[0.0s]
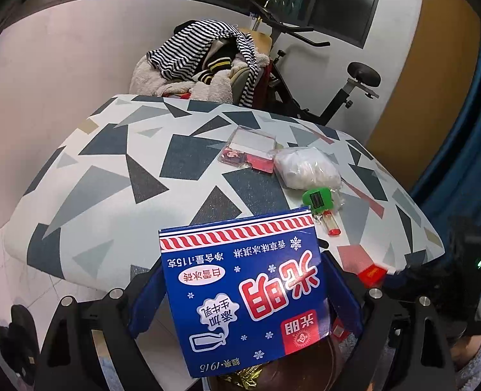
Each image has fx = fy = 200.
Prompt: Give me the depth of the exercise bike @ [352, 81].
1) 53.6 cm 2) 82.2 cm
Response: 2)

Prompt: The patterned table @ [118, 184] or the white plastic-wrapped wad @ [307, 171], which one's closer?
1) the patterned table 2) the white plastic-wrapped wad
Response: 1)

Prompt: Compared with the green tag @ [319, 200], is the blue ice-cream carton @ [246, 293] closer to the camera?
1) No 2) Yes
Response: 2)

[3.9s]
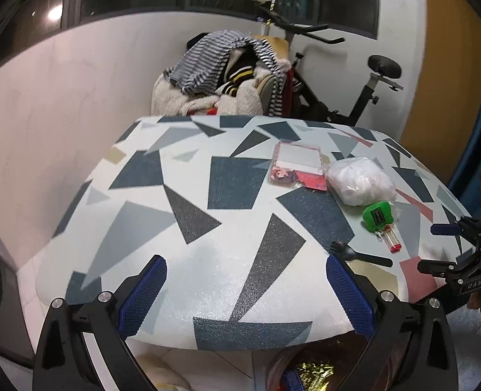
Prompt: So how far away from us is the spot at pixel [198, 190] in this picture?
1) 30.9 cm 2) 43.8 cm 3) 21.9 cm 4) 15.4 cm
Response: 1)

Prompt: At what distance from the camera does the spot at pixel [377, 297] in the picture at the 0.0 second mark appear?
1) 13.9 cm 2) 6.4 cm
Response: 2)

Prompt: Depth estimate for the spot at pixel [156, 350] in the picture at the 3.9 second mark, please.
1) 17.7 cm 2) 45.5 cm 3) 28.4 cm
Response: 2)

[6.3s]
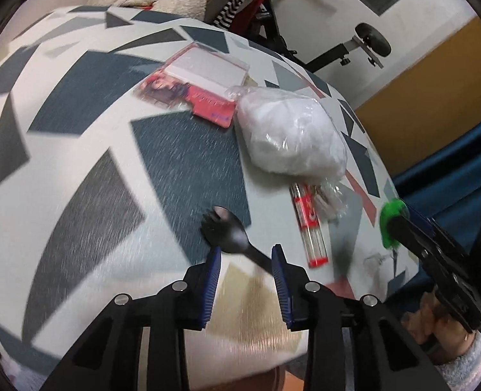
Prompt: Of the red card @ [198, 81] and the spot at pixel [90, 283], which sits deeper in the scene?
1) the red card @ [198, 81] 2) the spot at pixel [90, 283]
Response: 1)

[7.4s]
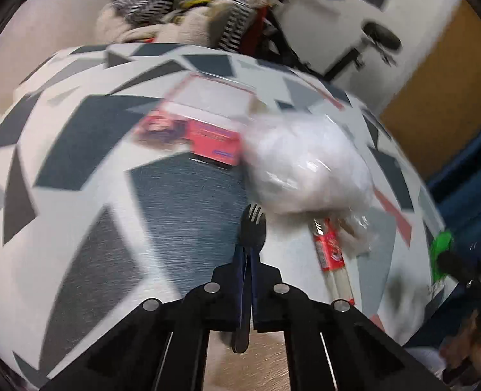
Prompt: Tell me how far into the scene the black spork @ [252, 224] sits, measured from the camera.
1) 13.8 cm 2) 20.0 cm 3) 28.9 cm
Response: 1)

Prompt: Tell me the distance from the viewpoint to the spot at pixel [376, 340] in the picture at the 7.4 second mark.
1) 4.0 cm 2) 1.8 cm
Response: 1)

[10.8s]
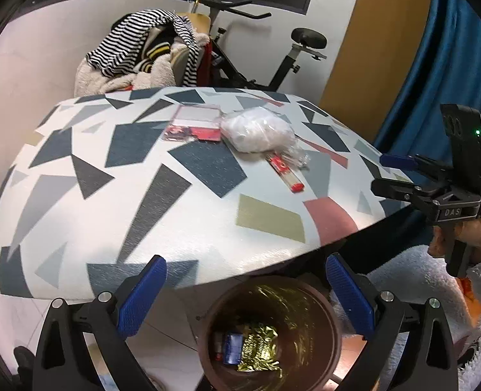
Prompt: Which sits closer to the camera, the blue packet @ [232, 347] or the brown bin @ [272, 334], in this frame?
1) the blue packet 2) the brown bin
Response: 1)

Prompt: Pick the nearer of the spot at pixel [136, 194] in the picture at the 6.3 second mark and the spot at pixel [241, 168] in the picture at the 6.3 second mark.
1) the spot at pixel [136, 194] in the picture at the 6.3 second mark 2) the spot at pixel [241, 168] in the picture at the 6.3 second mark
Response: 1)

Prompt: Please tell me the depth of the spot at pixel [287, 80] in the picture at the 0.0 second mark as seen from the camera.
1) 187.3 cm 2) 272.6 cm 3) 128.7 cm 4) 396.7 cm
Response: 3)

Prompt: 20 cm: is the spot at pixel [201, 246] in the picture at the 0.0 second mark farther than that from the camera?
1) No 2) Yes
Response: 1)

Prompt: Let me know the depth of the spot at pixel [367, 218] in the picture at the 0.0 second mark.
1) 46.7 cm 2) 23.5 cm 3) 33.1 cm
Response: 3)

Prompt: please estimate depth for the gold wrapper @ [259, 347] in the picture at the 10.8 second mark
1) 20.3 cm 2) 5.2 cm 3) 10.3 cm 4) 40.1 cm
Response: 4)

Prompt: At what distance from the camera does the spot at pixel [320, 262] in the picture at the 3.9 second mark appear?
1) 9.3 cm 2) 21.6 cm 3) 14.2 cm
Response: 2)

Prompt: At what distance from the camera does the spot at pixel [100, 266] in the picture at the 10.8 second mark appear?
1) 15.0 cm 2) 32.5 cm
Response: 1)

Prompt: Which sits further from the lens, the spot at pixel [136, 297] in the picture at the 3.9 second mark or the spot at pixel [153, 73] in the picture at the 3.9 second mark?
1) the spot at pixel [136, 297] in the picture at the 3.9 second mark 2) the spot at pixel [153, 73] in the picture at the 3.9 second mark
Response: 2)

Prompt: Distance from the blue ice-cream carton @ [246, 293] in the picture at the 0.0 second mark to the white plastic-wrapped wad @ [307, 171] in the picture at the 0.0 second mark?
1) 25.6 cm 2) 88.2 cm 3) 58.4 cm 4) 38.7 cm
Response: 1)

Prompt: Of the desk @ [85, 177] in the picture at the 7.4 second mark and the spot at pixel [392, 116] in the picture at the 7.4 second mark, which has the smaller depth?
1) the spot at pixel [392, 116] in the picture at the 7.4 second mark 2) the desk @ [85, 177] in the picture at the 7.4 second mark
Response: 2)

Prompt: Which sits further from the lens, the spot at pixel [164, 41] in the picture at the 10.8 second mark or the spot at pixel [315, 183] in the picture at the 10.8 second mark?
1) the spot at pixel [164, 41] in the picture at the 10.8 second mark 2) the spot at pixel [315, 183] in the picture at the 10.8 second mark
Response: 1)

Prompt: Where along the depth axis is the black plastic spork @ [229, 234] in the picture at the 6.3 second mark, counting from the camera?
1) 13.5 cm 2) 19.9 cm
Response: 1)

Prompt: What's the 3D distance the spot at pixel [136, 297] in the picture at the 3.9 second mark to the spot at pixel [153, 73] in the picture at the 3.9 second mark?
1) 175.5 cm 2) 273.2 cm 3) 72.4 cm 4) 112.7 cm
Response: 4)

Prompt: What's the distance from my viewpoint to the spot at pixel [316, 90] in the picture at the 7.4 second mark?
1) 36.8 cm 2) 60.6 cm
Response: 1)

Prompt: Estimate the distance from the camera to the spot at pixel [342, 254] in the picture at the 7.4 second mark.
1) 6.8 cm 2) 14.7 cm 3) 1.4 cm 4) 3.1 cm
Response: 2)

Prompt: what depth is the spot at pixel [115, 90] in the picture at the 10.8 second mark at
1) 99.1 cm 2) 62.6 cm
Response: 2)

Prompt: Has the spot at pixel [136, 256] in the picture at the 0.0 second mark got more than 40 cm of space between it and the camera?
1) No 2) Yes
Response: 1)

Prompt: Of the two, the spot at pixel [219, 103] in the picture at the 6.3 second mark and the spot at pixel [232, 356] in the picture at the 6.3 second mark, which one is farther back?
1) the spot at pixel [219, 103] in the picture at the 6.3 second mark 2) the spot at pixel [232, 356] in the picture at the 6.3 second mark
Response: 1)

